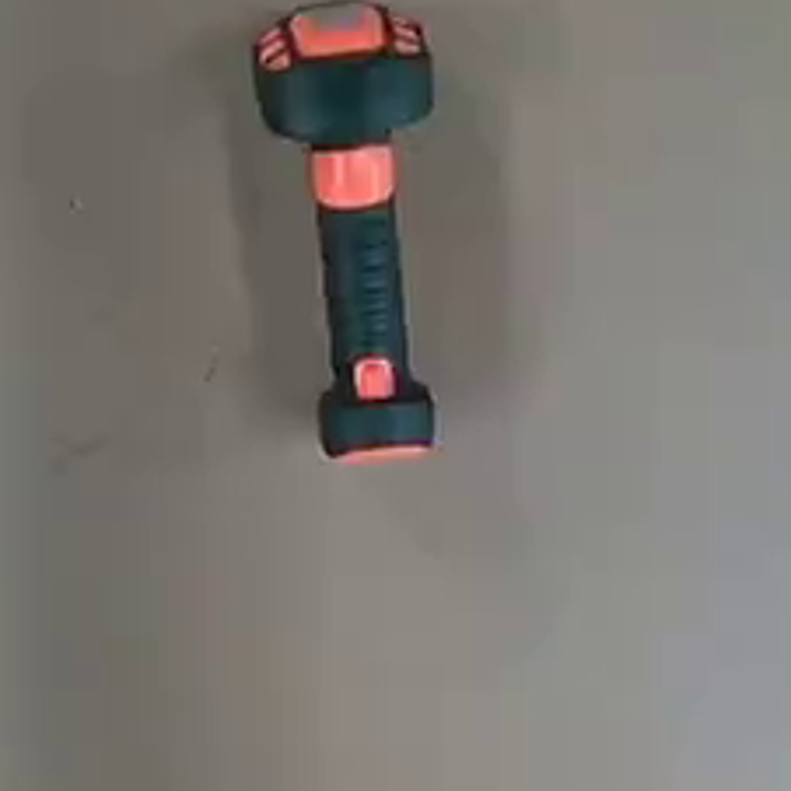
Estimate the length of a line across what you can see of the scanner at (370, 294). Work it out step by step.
Real span ~ 18.6 cm
Edge pixels: (334, 1), (390, 456)
Apparent span = sqrt((390 - 334)**2 + (456 - 1)**2) = 458 px
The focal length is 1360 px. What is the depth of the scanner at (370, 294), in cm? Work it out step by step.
Depth = focal length * real span / apparent span = 1360 * 18.6 / 458 = 55.2 cm
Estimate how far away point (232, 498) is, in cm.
62.9
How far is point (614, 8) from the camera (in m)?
0.58
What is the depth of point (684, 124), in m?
0.59
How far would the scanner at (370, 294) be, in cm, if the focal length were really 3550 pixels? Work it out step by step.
Depth = focal length * real span / apparent span = 3550 * 18.6 / 458 = 144.2 cm
